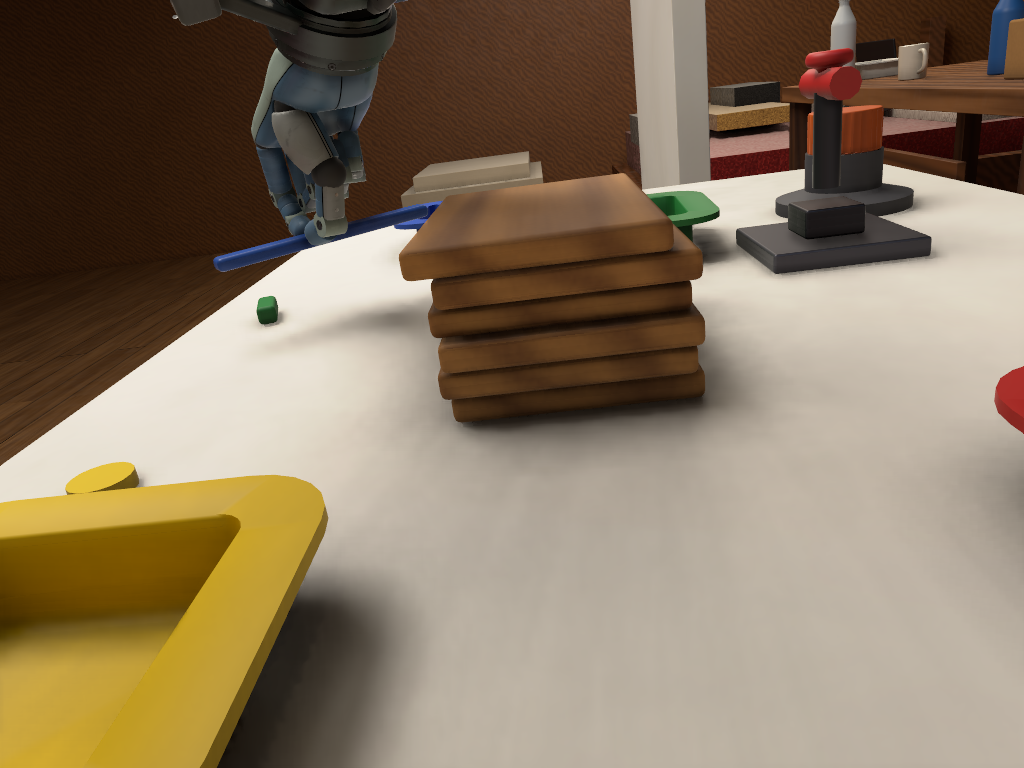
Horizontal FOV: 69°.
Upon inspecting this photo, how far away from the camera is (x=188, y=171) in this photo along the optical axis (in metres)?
5.473

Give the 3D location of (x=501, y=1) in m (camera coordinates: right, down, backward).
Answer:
(-0.070, -2.568, -5.009)

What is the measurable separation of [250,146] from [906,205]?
554.2 cm

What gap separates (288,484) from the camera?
202 millimetres

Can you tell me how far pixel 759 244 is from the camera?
466 millimetres

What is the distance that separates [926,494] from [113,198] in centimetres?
633.4

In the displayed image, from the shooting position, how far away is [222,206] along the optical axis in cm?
556.1

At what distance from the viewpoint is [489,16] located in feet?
16.551

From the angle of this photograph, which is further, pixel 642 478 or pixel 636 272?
pixel 636 272

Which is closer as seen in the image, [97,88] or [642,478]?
[642,478]

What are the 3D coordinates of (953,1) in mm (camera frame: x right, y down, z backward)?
(2925, -2534, -4943)

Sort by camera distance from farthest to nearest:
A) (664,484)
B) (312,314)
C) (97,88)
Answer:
(97,88) > (312,314) > (664,484)

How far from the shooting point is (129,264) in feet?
18.842

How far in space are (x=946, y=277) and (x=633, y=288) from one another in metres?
0.219

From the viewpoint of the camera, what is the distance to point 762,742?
142 mm

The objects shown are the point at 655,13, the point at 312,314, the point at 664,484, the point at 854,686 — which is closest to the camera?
the point at 854,686

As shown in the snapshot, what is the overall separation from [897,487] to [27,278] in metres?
6.815

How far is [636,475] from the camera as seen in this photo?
0.795ft

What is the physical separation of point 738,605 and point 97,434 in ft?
0.963

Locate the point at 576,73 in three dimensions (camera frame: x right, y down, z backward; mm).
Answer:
(446, -2148, -5163)

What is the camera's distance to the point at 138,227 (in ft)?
18.488

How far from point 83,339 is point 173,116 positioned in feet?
7.798

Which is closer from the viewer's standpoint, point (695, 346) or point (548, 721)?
point (548, 721)
